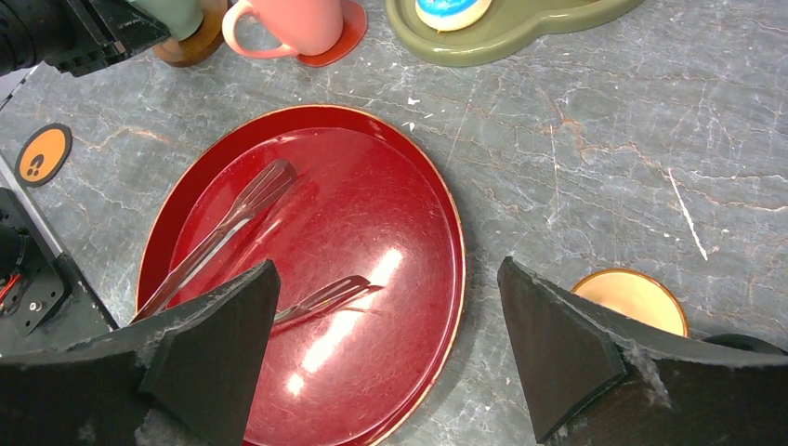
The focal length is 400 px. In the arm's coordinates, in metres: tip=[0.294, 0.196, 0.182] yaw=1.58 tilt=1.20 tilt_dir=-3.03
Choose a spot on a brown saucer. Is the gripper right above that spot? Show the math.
Brown saucer: at (619, 288)
Spot straight below the gripper: (450, 307)
Gap right in the image: about 0.106 m
Gap up in the image: about 0.004 m
Image right, in the arm's axes = (cos(yaw), sin(yaw)) = (cos(1.58), sin(1.58)) = (-0.009, 1.000)
Image up, in the arm's axes = (-sin(yaw), cos(yaw)) = (-1.000, -0.009)
Move = gap right * image right + gap up * image up = 0.106 * (-0.009, 1.000) + 0.004 * (-1.000, -0.009) = (-0.005, 0.106) m
New position = tip + move = (0.294, 0.196) + (-0.005, 0.106) = (0.289, 0.302) m
Distance to move = sqrt((-0.005)^2 + 0.106^2) = 0.106 m
Lined up (within 0.02 m)? 0.106 >= 0.02, so no
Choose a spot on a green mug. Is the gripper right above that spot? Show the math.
Green mug: at (187, 23)
Spot straight below the gripper: (450, 307)
Gap right in the image: about -0.265 m
Gap up in the image: about 0.305 m
Image right, in the arm's axes = (cos(yaw), sin(yaw)) = (cos(1.58), sin(1.58)) = (-0.009, 1.000)
Image up, in the arm's axes = (-sin(yaw), cos(yaw)) = (-1.000, -0.009)
Move = gap right * image right + gap up * image up = -0.265 * (-0.009, 1.000) + 0.305 * (-1.000, -0.009) = (-0.303, -0.268) m
New position = tip + move = (0.294, 0.196) + (-0.303, -0.268) = (-0.009, -0.072) m
Distance to move = sqrt((-0.303)^2 + (-0.268)^2) = 0.405 m
Lined up (within 0.02 m)? 0.405 >= 0.02, so no
